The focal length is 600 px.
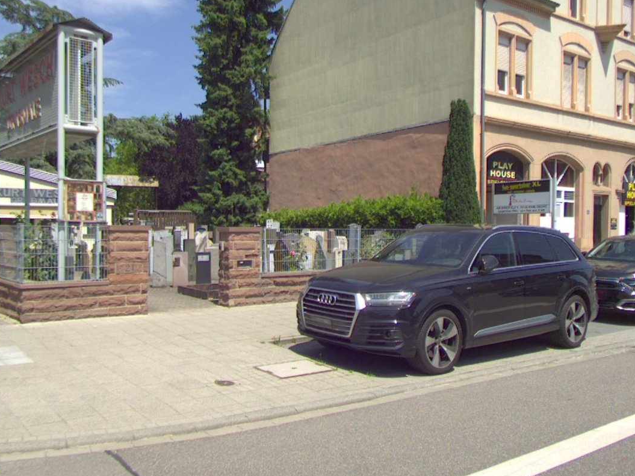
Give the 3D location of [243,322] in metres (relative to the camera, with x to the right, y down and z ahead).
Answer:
(-1.17, 1.27, 9.26)

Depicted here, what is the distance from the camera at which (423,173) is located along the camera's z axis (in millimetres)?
22106

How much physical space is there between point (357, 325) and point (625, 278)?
22.1 feet

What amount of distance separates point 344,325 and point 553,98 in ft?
63.1

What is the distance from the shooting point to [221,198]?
28784 millimetres

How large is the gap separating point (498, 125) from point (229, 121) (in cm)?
1319

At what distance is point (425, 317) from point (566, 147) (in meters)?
19.1

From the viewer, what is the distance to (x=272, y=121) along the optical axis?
29.8 m

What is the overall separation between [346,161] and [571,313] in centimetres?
1710

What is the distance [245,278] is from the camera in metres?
10.9

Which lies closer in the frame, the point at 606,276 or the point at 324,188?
the point at 606,276

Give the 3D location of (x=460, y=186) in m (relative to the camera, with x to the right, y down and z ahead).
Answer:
(4.49, -1.58, 19.45)

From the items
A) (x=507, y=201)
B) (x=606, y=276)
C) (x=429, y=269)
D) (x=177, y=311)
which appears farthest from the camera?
(x=507, y=201)

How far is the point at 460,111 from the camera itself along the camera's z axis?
65.1ft

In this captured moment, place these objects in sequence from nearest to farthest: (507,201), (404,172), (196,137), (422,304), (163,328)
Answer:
(422,304)
(163,328)
(507,201)
(404,172)
(196,137)

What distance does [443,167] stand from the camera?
2142cm

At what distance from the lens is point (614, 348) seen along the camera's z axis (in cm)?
894

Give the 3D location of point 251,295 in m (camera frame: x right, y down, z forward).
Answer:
(-1.23, 1.03, 11.01)

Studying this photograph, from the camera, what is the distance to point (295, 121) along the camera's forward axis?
92.9 ft

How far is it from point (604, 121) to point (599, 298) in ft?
59.8

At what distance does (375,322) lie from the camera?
6.64m

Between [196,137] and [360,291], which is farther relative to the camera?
[196,137]

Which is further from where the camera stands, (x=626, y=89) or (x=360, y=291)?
(x=626, y=89)
